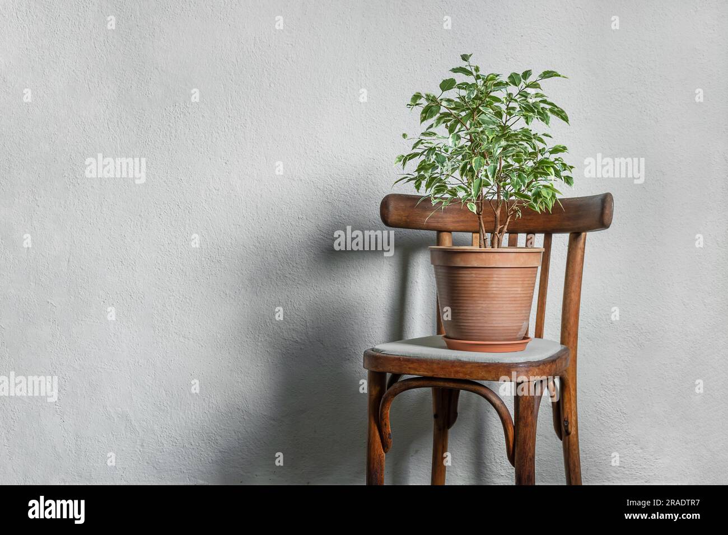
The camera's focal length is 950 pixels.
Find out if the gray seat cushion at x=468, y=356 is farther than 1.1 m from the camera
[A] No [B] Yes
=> B
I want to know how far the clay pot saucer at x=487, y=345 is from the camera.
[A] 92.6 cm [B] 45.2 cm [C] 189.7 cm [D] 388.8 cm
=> C
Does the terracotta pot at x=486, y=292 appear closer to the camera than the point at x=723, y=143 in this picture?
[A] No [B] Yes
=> B
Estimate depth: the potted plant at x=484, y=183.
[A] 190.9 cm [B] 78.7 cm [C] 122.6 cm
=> A
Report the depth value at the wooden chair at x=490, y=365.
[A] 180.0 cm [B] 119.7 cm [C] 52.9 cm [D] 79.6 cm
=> A
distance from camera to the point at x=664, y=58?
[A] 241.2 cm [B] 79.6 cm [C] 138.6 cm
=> A
